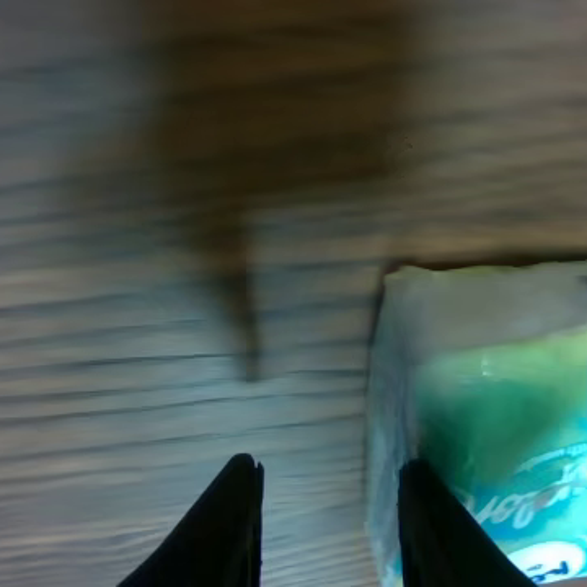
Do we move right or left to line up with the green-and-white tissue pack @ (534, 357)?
right
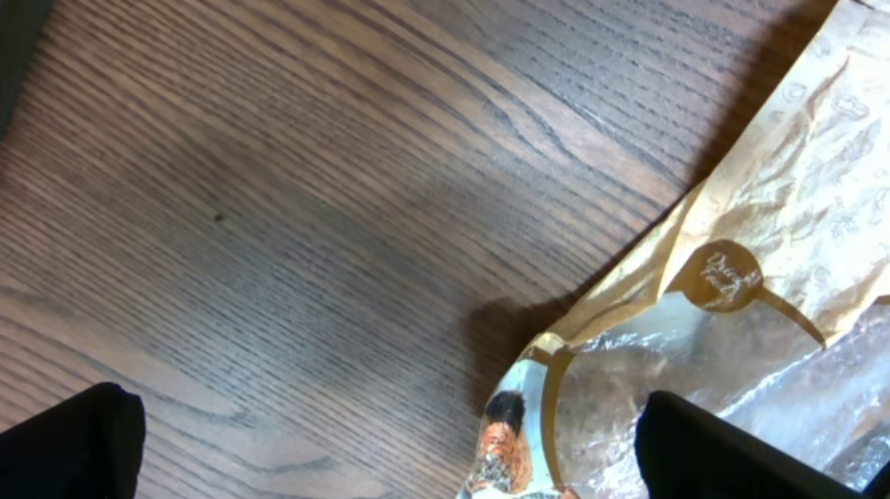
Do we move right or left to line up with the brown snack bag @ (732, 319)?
right
